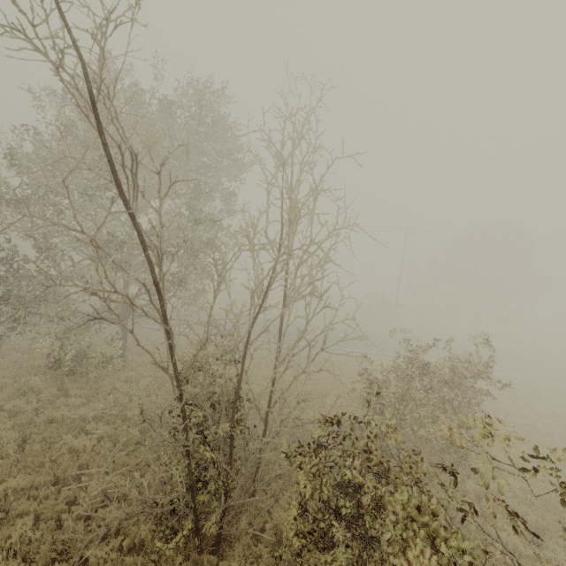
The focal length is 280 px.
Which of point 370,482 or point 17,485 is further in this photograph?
point 17,485

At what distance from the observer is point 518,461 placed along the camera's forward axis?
11.1 metres

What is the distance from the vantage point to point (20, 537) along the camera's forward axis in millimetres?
6336

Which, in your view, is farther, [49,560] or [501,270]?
[501,270]

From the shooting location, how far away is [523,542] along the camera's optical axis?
7656 mm

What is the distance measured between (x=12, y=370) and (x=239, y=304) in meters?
22.5

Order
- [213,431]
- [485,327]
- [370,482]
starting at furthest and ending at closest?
1. [485,327]
2. [213,431]
3. [370,482]

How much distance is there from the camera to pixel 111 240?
35.8 feet

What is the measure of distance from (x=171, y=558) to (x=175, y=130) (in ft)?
47.4

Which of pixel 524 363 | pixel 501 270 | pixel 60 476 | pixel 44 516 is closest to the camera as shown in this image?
pixel 44 516

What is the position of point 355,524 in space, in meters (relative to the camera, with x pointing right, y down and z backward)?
(1.17, 3.87, -4.52)

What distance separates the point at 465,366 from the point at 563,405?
41.4ft

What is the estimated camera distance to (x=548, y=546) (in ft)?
25.5

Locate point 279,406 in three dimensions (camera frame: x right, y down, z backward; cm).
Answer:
(-7, 287, -659)

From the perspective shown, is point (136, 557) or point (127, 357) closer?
point (136, 557)

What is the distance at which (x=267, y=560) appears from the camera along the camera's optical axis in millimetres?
6234

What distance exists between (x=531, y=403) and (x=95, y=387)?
23.7 m

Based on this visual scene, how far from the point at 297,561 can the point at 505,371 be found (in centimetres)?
2429

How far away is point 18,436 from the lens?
8.87 meters

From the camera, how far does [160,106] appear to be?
1191 cm

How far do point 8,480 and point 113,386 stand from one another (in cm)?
583
